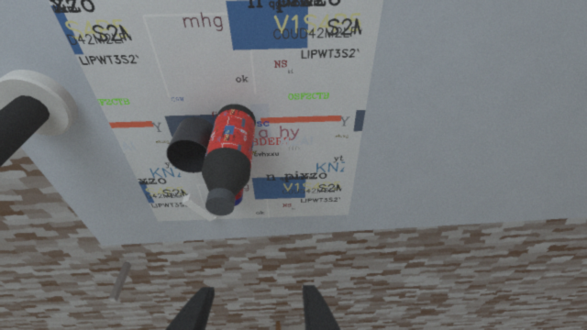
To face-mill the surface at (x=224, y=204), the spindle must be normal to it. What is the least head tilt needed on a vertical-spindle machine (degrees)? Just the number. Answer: 1
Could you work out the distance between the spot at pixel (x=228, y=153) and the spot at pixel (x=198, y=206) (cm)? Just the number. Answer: 24
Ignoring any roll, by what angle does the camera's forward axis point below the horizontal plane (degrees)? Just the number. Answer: 48
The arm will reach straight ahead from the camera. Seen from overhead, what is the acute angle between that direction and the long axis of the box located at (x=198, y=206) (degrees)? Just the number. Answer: 34
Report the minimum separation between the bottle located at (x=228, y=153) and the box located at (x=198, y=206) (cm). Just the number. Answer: 15
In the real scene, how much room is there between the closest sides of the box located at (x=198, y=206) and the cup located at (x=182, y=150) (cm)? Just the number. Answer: 11
